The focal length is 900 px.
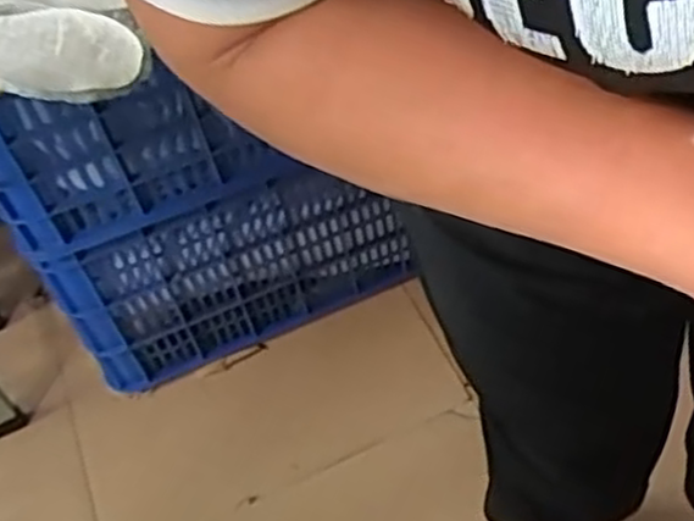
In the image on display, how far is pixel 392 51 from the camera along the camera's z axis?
30.4 cm

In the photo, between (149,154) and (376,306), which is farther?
(376,306)

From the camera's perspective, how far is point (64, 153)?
40.24 inches

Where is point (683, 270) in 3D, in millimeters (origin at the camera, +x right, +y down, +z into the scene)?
(111, 3, 287)

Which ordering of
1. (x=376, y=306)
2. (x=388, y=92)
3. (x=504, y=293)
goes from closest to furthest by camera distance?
(x=388, y=92), (x=504, y=293), (x=376, y=306)

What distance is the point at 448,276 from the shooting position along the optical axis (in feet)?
1.90

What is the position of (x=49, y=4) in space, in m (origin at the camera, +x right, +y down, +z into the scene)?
(-0.266, -0.232, 0.835)

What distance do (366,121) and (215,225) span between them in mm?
888

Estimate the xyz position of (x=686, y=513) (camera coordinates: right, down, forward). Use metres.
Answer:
(0.386, 0.288, 0.996)

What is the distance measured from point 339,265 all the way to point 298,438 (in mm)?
253

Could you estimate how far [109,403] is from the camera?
4.346 feet

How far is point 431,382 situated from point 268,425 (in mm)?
226

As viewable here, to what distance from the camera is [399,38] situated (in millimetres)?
304

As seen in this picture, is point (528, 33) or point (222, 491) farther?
point (222, 491)

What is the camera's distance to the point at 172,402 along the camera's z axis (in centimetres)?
129.9

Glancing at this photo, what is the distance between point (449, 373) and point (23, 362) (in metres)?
0.62

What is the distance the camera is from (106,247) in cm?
112.6

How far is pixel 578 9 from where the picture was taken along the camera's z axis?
0.765ft

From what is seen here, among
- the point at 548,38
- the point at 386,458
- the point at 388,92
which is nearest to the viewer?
the point at 548,38

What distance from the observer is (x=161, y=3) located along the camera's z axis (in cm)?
30.0

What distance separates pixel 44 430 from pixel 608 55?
3.920 ft

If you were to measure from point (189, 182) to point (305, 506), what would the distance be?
432 millimetres

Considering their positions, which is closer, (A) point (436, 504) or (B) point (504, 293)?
(B) point (504, 293)
